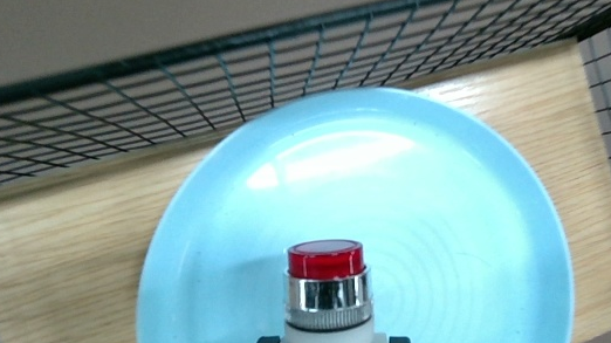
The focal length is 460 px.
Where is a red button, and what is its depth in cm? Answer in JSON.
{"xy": [329, 259], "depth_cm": 14.2}
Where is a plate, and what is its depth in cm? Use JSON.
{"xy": [389, 169], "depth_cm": 24.0}
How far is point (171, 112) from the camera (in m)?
0.216
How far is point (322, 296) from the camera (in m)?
0.140
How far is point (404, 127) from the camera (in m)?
0.239
